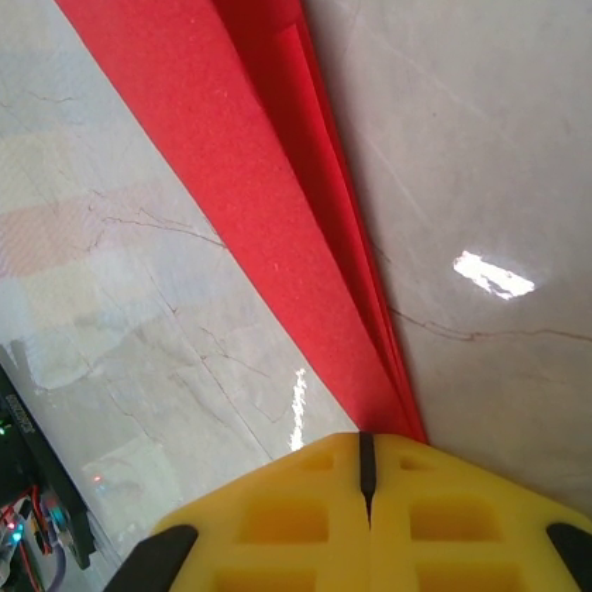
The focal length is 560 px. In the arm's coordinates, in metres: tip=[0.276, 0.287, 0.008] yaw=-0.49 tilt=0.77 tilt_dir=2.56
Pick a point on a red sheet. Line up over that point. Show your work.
Red sheet: pixel (182, 3)
Going straight down, the gripper lands at: (382, 456)
Error right in the image ≈ -0.033 m
Error up in the image ≈ 0.072 m
Image right, in the arm's axes = (cos(yaw), sin(yaw)) = (cos(-0.49), sin(-0.49)) = (0.882, -0.471)
Image up, in the arm's axes = (-sin(yaw), cos(yaw)) = (0.471, 0.882)
Move = error right * image right + error up * image up = -0.033 * (0.882, -0.471) + 0.072 * (0.471, 0.882) = (0.005, 0.079) m
Goal = tip + move = (0.276, 0.287) + (0.005, 0.079) = (0.281, 0.366) m
Length of the move = sqrt(0.005^2 + 0.079^2) = 0.079 m
Lined up before moving (within 0.02 m)? 0.079 >= 0.02, so no
